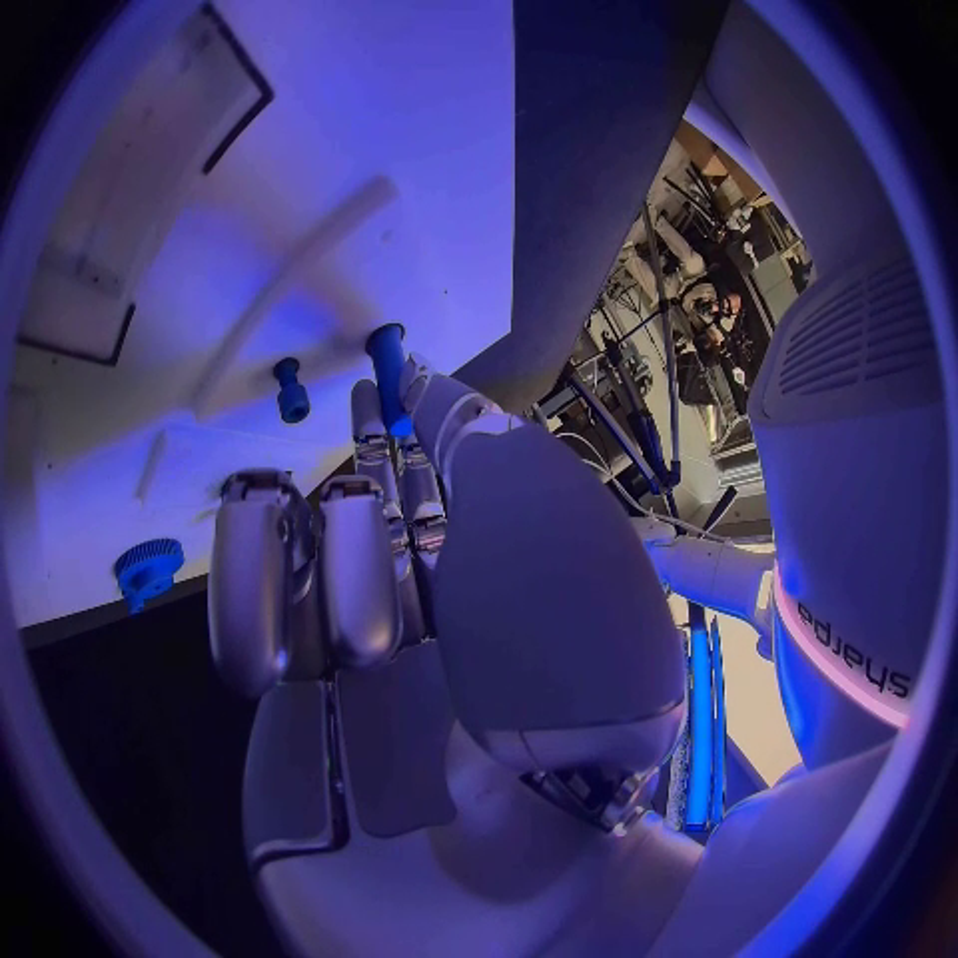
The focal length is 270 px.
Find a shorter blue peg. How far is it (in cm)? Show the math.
Position in the image: (292, 386)
Endpoints: (288, 357), (296, 425)
Size in pixels = sqrt((296 - 288)^2 + (425 - 357)^2) = 68 px
Real size: about 2.4 cm
Distance from the camera = focal length * real size / size in pixels = 270 * 2.4 / 68 = 9.5 cm
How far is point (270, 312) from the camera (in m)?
0.07
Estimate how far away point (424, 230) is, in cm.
9.3
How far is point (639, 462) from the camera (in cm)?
57.9
